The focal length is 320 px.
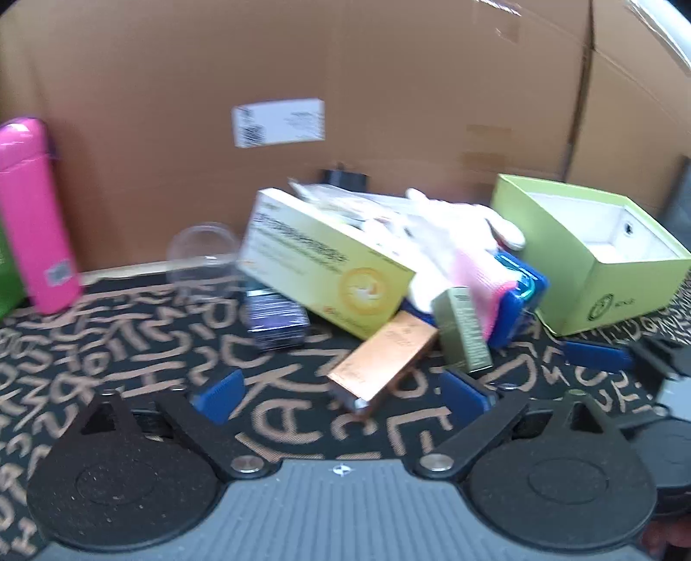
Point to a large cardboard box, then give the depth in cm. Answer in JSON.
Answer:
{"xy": [346, 86], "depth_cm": 25.2}

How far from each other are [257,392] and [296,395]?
0.026 m

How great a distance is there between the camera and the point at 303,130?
270mm

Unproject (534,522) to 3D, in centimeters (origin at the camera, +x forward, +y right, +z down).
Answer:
(3.6, 3.2, 3.9)

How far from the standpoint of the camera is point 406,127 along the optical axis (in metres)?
0.289

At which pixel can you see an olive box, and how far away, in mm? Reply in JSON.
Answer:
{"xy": [464, 330], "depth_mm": 201}

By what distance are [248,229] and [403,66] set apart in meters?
0.227

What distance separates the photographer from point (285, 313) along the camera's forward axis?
0.738ft

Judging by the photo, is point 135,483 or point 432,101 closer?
point 135,483

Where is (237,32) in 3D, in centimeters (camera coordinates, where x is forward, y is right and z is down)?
(19.6, -9.0, -22.1)

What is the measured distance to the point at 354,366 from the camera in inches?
7.46

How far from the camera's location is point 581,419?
7.1cm

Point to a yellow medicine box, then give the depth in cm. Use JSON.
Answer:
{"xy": [328, 268], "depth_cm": 21.6}

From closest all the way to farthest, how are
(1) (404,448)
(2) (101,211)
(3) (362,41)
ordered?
(1) (404,448)
(3) (362,41)
(2) (101,211)

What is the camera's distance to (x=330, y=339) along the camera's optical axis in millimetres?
235

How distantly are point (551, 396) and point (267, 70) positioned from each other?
0.351 meters

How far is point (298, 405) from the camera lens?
188mm

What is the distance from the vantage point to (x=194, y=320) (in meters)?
0.241

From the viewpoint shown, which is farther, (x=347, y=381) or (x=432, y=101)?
(x=432, y=101)

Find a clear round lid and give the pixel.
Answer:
(201, 250)

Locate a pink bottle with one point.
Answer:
(33,216)

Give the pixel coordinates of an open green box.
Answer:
(600,255)

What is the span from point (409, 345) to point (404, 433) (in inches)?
2.28
